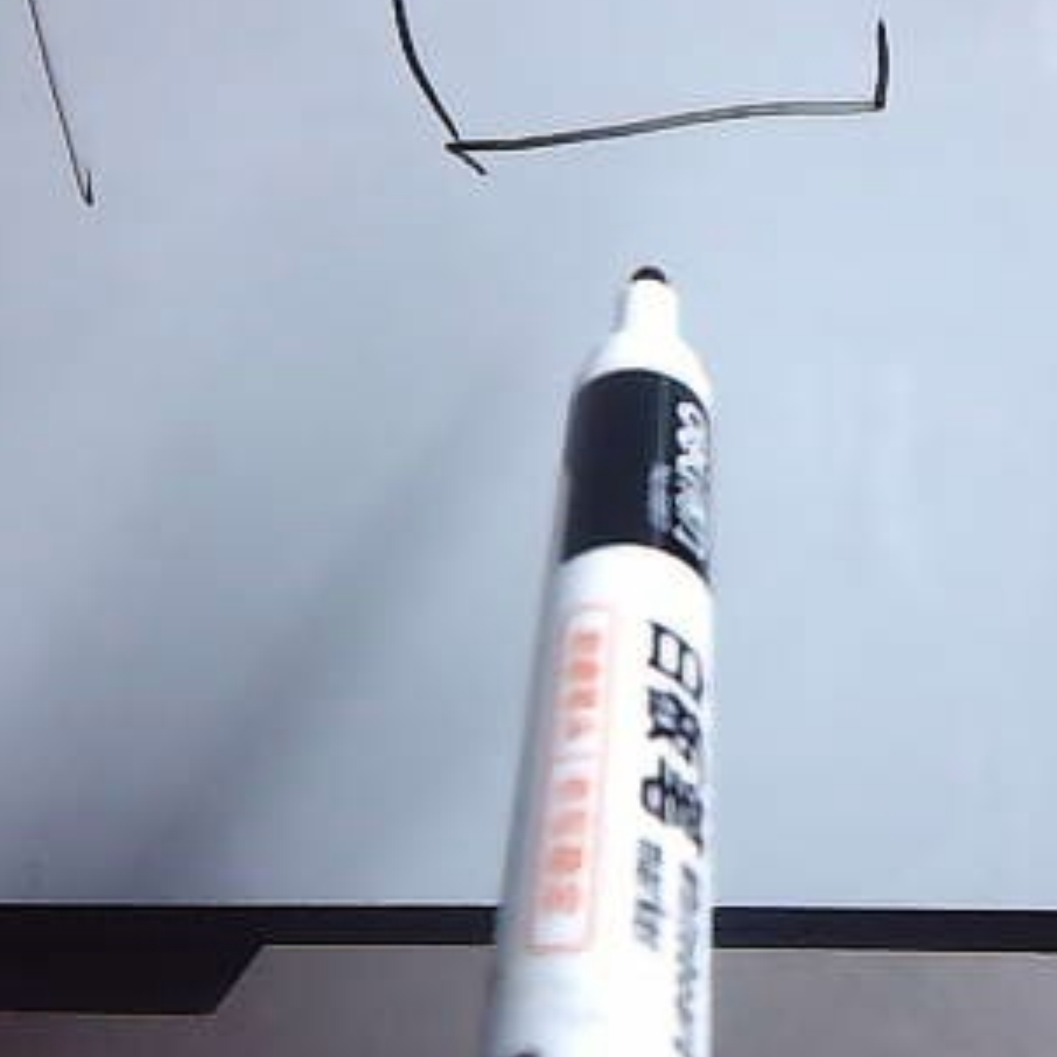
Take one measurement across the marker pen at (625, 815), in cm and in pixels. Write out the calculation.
Real span ≈ 1.4 cm
Opposite edges: (519, 800), (710, 828)
Apparent span = √((710 - 519)² + (828 - 800)²) = 193 px
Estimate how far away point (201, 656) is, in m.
0.429
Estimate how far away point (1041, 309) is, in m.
0.342
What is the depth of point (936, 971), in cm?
130.1
